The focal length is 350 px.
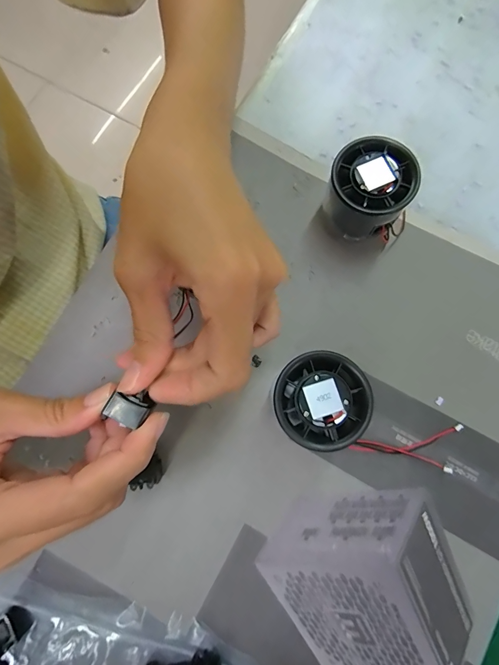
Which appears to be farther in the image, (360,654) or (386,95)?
(386,95)

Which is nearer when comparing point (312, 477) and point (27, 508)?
point (27, 508)

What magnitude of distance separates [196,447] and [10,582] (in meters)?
0.15

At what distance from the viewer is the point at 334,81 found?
1.020 ft

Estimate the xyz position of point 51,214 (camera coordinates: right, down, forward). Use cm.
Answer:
(-20.1, -12.0, 35.0)

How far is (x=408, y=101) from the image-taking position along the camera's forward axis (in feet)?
0.96

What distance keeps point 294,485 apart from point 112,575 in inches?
5.31

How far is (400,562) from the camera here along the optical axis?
0.756 feet

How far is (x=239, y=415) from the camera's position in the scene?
0.825ft

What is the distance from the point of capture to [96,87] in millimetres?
1217

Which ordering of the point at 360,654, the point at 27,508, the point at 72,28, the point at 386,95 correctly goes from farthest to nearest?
the point at 72,28
the point at 386,95
the point at 360,654
the point at 27,508

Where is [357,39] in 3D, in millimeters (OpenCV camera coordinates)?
(97, -263, 310)

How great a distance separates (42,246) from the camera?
13.70 inches

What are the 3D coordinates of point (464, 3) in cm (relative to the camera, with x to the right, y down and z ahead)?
(20.0, -30.6, 32.1)

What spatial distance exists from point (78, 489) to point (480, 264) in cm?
30.2

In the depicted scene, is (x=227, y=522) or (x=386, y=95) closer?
(x=227, y=522)

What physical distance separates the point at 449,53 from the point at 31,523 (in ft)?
1.45

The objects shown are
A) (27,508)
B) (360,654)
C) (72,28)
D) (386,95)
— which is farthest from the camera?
(72,28)

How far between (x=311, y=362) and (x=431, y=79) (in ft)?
0.90

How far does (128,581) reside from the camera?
231mm

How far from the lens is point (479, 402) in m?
0.25

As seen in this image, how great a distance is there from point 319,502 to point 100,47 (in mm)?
1607

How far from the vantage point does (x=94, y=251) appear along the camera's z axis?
38.7cm
